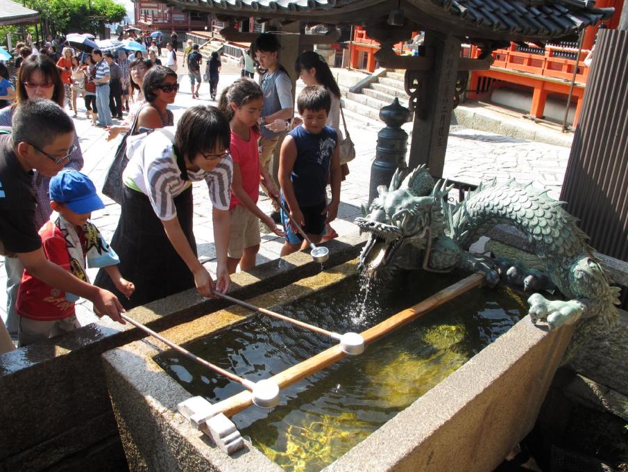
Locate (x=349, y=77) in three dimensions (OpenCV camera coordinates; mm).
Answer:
(1213, -5423, 17633)

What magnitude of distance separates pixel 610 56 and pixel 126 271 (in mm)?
3439

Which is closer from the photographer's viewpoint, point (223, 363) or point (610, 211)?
point (223, 363)

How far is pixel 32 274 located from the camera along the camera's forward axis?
2.17 meters

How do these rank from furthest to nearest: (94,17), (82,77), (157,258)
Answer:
1. (94,17)
2. (82,77)
3. (157,258)

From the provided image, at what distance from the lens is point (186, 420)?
6.44 ft

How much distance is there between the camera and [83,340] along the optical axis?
2420 mm

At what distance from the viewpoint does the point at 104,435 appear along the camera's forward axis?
8.56 ft

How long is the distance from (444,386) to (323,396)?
61 cm

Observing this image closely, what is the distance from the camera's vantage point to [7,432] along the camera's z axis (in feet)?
7.29

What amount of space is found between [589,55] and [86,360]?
10.9 m

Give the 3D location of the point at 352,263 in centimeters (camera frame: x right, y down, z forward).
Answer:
(27, 19, 357)

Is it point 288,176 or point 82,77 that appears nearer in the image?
point 288,176

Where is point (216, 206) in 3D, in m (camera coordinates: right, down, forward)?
(-0.56, -0.17, 2.94)

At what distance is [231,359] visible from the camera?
8.73 ft

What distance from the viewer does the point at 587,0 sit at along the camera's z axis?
503 centimetres

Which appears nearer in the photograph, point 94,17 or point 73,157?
point 73,157

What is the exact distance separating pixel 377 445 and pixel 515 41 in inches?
174

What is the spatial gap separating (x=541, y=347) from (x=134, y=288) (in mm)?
2220

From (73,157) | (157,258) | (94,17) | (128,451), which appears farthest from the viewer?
(94,17)

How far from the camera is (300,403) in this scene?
8.06 feet

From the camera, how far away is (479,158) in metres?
10.4

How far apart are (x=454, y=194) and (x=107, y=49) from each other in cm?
993
